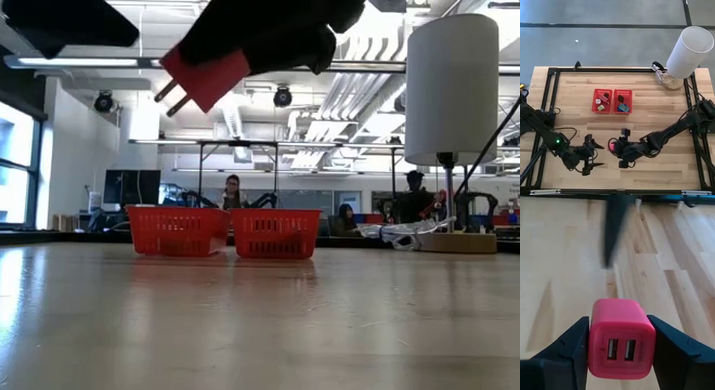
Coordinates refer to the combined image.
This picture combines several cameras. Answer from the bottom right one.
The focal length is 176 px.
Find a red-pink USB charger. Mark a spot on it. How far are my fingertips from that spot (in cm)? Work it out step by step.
Where the fingertips would meet: at (621, 321), depth ≈ 10.9 cm
Red-pink USB charger: at (623, 338), depth ≈ 8.2 cm
Ahead = object depth - fingertip depth = 8.2 - 10.9 = -2.7 cm
Right of the fingertips ≈ -0.2 cm
Down from the fingertips ≈ 0.3 cm
Straight-line distance = √(ahead² + right² + down²) = √((-2.7)² + (-0.2)² + 0.3²) = 2.7 cm
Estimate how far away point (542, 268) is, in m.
0.289
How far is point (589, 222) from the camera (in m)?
0.368
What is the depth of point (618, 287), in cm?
28.3
